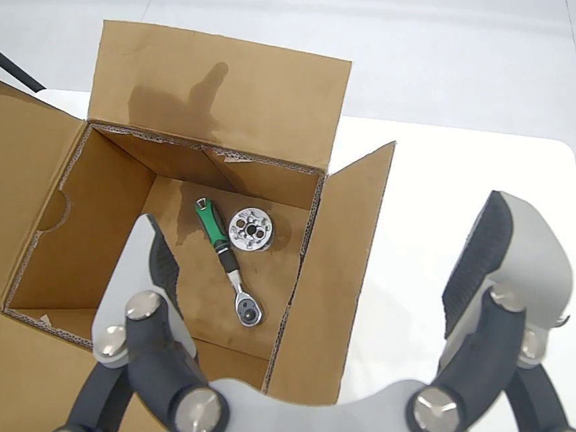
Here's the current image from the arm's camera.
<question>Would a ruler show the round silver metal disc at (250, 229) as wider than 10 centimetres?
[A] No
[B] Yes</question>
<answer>[A]</answer>
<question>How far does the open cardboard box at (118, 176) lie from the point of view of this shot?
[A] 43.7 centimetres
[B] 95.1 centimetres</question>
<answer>[A]</answer>
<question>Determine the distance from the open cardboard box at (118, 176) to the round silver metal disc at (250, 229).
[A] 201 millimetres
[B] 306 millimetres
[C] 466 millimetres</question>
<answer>[A]</answer>
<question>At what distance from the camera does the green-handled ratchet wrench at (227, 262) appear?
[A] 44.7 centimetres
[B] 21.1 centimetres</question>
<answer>[A]</answer>
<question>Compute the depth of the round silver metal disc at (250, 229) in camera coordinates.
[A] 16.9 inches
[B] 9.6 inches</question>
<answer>[A]</answer>
